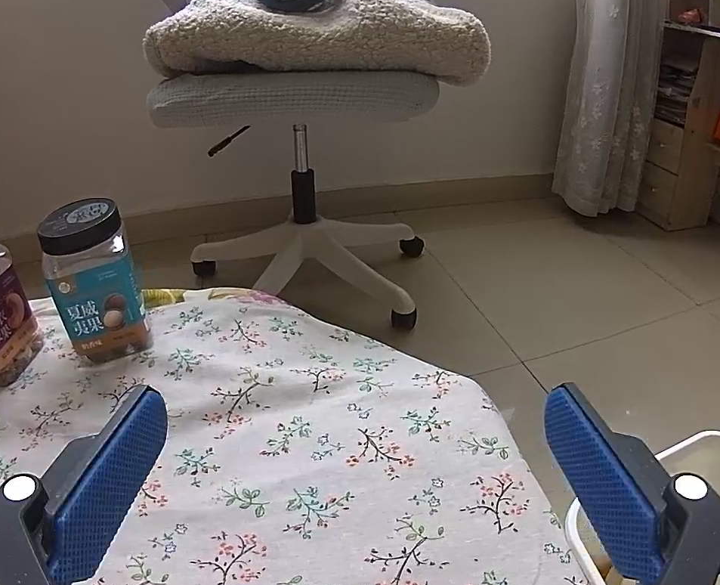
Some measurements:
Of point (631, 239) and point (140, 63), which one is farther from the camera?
Between point (140, 63) and point (631, 239), the more distant from the lens is point (631, 239).

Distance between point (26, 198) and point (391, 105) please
Point (26, 198) and point (391, 105) are 113.6cm apart.

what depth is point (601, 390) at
Measured from the camera, point (601, 390) is 78.2cm away.

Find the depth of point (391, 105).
Along the camera's viewing axis, point (391, 105) is 67.8cm out.

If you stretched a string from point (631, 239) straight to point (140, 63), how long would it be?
Between point (631, 239) and point (140, 63), the distance is 155.9cm.

